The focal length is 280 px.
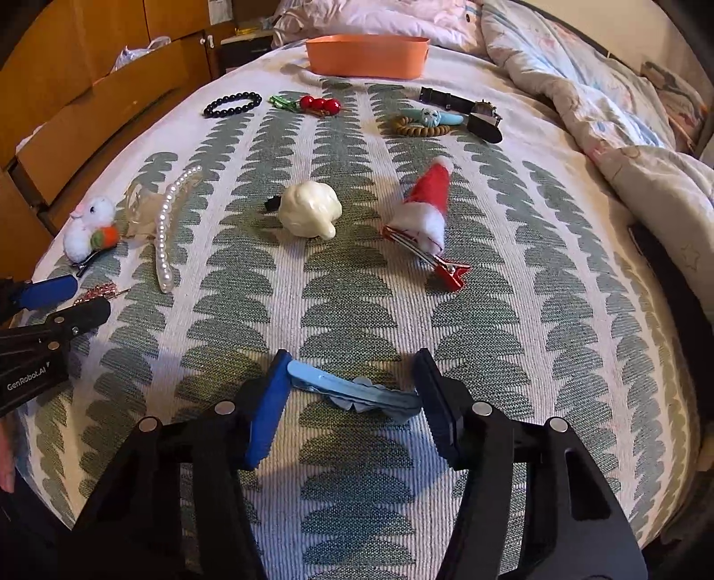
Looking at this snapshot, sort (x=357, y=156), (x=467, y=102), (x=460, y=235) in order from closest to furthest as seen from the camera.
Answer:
(x=460, y=235), (x=357, y=156), (x=467, y=102)

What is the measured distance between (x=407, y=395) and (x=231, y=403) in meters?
0.07

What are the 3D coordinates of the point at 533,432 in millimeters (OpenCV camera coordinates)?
(59, 47, 66)

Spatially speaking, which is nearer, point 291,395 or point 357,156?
point 291,395

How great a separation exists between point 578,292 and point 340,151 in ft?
0.67

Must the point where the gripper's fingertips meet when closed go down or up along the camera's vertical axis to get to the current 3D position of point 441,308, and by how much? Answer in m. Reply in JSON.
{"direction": "up", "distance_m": 0.026}

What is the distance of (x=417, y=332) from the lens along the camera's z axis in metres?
0.12

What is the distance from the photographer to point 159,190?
18.8 cm

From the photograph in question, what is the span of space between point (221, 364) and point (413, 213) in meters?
0.12

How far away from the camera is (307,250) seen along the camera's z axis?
0.516ft

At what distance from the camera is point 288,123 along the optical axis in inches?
9.73

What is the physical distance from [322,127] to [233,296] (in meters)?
0.20

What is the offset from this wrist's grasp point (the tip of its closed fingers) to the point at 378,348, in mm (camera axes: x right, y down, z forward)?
(11, -8, -8)

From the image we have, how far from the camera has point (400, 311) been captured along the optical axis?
0.423 feet

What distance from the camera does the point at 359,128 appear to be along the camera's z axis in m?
0.24

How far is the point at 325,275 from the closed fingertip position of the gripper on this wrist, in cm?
4.7

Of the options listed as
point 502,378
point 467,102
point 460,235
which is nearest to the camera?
point 502,378

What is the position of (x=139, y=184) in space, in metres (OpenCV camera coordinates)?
(-0.150, -0.072, 0.142)

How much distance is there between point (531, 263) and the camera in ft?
0.44

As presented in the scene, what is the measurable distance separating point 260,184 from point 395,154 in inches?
4.24

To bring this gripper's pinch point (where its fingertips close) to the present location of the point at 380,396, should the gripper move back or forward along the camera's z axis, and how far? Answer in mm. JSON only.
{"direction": "back", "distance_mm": 25}

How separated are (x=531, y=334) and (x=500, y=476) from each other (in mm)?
93

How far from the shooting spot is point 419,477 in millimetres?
91

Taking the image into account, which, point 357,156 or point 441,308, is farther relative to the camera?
point 357,156

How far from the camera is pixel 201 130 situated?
0.801 feet

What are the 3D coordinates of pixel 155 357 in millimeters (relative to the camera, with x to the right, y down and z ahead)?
(-106, 38, 117)

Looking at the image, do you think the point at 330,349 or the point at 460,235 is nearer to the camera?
the point at 330,349
